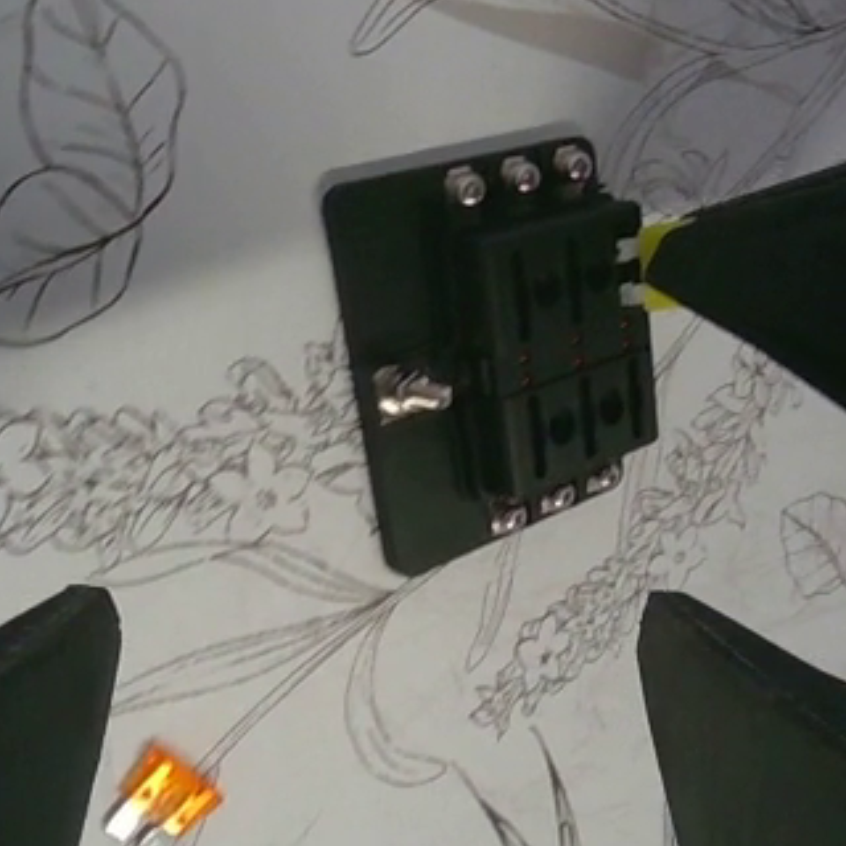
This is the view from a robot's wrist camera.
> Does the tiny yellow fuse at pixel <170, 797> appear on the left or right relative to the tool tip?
left
